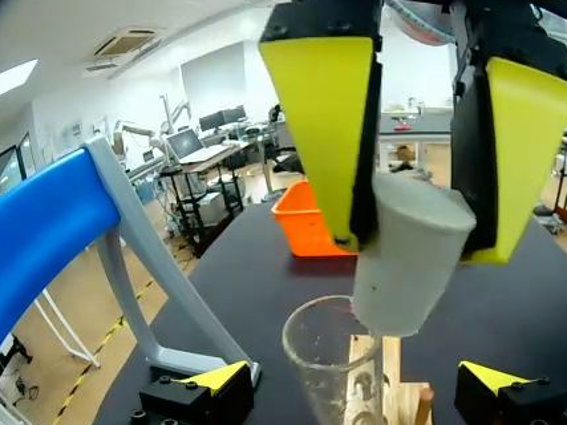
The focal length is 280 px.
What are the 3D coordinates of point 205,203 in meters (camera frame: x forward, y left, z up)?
(2.539, 0.725, 0.097)

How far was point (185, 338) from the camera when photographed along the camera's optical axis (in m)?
0.349

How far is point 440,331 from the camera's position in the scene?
10.19 inches

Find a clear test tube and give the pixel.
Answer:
[335, 389]

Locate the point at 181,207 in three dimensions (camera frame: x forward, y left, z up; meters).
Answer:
(2.115, 0.805, 0.061)

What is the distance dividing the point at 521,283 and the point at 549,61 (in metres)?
0.365

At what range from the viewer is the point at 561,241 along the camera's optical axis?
1345 millimetres

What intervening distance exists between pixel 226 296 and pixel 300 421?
9.33 inches

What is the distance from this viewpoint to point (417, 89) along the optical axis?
4280 mm

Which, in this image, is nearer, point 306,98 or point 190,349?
point 306,98

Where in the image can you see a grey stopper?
(412, 256)

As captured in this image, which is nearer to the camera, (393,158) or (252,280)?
(252,280)

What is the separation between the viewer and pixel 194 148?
226.8 centimetres

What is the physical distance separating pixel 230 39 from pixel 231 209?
3944 millimetres

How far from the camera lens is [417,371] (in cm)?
22.2

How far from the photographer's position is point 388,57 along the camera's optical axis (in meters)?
4.195

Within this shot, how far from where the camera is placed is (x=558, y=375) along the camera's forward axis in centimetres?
14.4

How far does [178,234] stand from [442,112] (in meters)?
4.552

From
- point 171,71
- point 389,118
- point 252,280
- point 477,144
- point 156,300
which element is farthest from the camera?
point 171,71
